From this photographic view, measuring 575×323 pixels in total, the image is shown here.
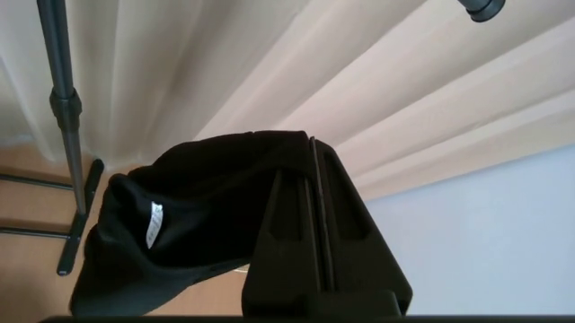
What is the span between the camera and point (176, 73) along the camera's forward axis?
70.4 cm

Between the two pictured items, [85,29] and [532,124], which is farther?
[532,124]

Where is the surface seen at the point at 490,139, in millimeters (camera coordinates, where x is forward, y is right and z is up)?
(733, 522, 57)

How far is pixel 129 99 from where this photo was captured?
28.08 inches

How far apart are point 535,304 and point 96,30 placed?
3.781 ft

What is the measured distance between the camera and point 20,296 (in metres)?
0.90

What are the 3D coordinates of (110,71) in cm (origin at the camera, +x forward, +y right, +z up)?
(58.7, -35.4, 18.4)

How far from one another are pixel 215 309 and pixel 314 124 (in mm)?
888

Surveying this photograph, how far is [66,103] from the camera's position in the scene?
1.211 feet

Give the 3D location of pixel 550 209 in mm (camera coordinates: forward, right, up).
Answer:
(721, 662, -119)

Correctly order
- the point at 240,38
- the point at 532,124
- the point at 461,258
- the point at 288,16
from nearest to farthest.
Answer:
1. the point at 288,16
2. the point at 240,38
3. the point at 532,124
4. the point at 461,258

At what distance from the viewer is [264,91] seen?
0.69m

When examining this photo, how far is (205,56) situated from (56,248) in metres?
0.88

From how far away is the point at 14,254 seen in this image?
920mm

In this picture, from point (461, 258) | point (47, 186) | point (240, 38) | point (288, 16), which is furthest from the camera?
point (47, 186)

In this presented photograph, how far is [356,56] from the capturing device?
0.53 meters

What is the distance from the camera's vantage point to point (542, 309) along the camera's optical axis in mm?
715

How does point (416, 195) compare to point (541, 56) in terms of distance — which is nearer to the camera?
point (541, 56)

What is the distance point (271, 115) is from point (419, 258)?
2.321 ft

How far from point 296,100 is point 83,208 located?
77.7 cm

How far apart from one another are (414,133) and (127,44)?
665 millimetres

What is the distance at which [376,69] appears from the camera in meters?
0.56
